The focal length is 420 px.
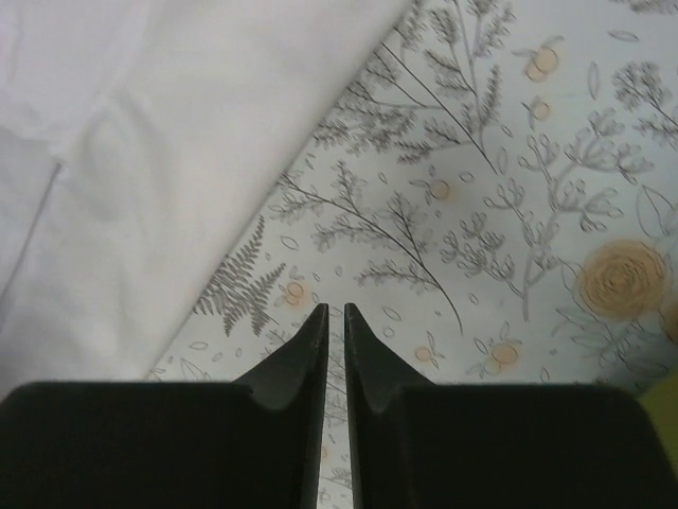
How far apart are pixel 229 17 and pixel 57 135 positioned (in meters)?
0.121

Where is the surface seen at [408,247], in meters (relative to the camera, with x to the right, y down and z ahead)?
(0.035, -0.006, 0.212)

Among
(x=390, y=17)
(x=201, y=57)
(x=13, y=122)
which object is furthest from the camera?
(x=13, y=122)

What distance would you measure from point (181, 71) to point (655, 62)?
0.697 feet

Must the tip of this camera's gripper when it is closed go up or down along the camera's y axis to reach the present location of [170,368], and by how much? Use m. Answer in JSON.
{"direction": "down", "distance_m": 0.051}

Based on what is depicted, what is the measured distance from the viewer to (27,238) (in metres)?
0.257

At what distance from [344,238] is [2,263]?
22.7 centimetres

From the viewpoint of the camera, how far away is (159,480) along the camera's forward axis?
1.22 inches

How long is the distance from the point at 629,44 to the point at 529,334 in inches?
5.35

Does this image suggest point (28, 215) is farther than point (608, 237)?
Yes

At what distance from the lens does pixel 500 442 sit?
1.21 inches

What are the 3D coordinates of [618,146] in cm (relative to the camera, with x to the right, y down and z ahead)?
(12.2, -4.9, 18.0)

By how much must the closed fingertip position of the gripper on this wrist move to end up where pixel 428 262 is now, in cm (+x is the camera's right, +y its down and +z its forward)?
(4.7, -1.7, 6.3)

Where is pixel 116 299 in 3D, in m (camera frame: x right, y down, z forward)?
(-0.139, 0.025, 0.258)

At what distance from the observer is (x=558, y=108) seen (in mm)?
180

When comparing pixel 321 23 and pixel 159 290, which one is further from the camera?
pixel 159 290

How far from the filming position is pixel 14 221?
25.5 centimetres

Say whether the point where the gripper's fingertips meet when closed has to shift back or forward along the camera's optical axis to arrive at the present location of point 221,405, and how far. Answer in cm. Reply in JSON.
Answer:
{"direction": "back", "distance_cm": 10.9}

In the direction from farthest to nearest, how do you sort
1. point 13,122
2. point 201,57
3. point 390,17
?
point 13,122, point 201,57, point 390,17

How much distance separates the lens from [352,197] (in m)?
0.210

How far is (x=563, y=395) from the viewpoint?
0.109 feet

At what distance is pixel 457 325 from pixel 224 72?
174mm

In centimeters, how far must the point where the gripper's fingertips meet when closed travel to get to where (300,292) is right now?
8.4

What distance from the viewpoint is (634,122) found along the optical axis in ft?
0.578

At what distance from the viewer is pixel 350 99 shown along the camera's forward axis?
0.643ft

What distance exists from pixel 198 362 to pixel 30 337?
12.6 cm

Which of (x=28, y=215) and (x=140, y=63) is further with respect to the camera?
(x=28, y=215)
